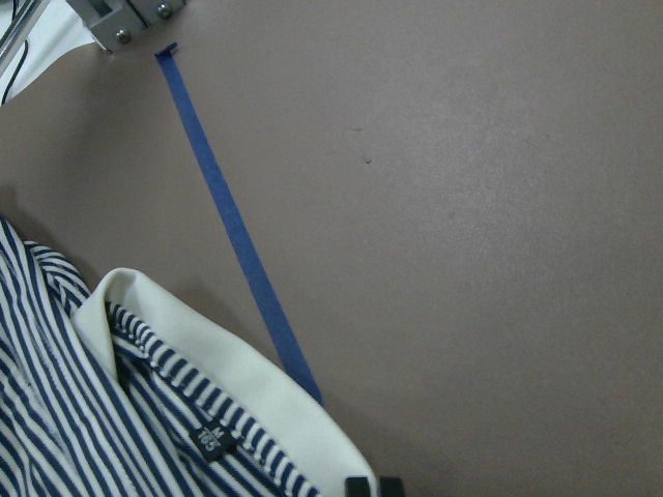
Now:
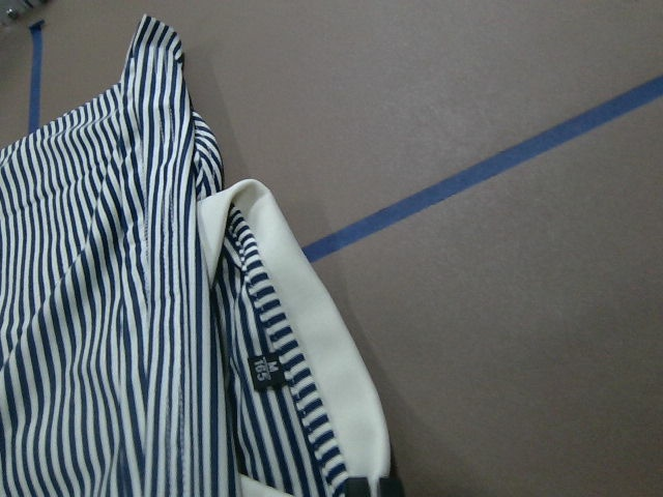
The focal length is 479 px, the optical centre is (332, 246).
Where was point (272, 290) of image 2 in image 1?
moved
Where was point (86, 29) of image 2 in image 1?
[251, 54]
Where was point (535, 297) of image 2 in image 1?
out of view
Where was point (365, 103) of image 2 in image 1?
out of view
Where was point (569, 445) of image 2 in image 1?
out of view
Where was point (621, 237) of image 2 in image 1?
out of view
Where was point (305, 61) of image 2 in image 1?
out of view
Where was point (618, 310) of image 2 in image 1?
out of view
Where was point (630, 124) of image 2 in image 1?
out of view
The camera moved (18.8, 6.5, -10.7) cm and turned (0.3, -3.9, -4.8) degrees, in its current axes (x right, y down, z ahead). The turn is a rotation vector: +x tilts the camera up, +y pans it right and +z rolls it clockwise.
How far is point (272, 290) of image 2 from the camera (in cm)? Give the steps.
Same point in image 1: it moved, so can't triangulate
Depth ≈ 20.6 cm
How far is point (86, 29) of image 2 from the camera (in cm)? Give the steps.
Same point in image 1: (251, 54)
Lens distortion: small
With the camera's turn undone = (251, 54) rotated by (-0.3, 3.9, 4.8) degrees = (300, 54)
Parallax in x = 300 − 86 = 214 px
Pixels from centre = 300 − 332 = -32 px
Depth = (focal length × move right − pixels from centre × move ahead) / parallax = (479 × 18.8 − (-32) × (-10.7)) / 214 = (9005.2 − 342.4) / 214 = 8662.8 / 214 = 40.5 cm
